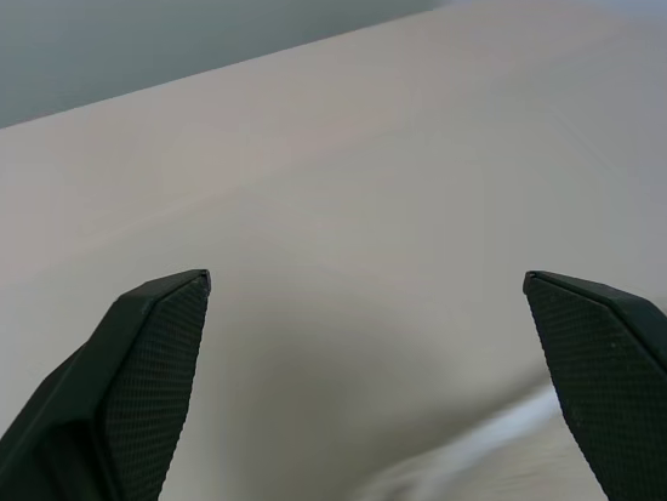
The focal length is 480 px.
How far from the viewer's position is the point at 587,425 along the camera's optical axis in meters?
0.082

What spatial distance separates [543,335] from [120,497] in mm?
81

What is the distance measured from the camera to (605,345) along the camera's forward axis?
7.7 centimetres

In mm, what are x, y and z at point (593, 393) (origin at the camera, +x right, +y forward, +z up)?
(43, 80, -24)

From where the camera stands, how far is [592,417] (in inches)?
3.17

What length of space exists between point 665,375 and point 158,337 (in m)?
0.072

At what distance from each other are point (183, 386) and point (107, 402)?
0.090ft

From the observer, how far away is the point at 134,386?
0.065 meters

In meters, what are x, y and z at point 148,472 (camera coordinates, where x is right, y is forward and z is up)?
(-0.027, 0.069, -0.033)

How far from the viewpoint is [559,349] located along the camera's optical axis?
0.301 feet

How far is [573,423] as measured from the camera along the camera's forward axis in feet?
0.285

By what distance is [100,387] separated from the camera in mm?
59

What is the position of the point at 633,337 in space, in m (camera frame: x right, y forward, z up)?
(0.044, 0.071, -0.013)

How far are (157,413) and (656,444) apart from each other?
7.1cm

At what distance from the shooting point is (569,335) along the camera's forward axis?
0.088 m

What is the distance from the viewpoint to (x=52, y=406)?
0.190ft
